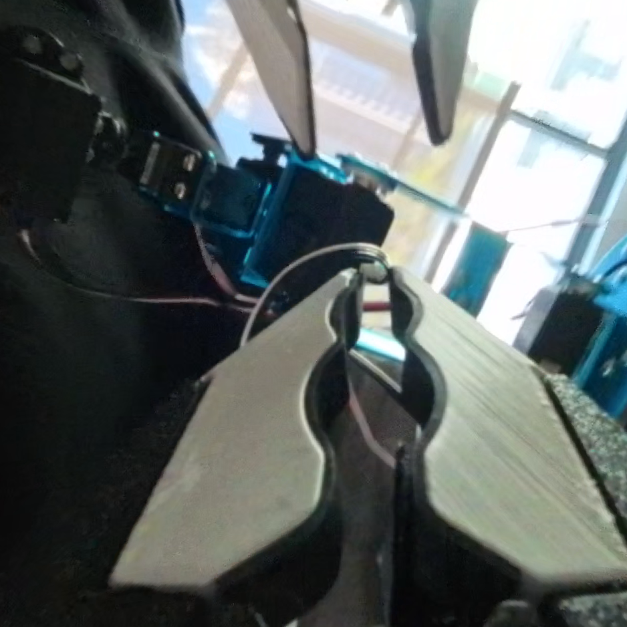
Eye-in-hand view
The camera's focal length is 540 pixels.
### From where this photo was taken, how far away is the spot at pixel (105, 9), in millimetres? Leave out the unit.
324

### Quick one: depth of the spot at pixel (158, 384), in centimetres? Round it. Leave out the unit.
30

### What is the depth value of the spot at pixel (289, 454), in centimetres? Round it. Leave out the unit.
8

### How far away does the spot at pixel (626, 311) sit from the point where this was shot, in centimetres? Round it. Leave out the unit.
19

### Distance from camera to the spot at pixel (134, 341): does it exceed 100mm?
Yes

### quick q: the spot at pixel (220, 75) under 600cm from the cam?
Yes

